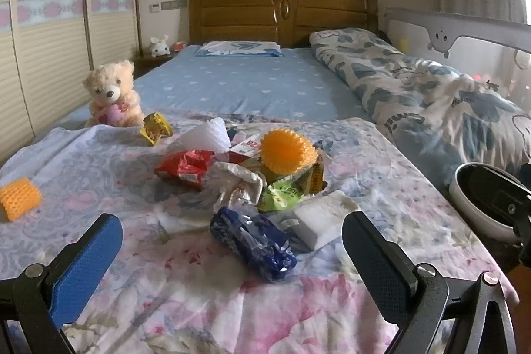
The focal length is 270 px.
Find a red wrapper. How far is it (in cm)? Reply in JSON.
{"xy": [186, 168], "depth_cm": 40.8}
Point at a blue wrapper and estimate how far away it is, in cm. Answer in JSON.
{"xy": [254, 243], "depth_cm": 24.8}
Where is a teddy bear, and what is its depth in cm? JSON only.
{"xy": [112, 95], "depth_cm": 63.5}
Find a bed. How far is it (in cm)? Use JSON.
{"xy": [199, 330], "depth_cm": 19.5}
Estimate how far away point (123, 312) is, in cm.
20.9
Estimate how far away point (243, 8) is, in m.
2.27
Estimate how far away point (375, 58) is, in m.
1.43
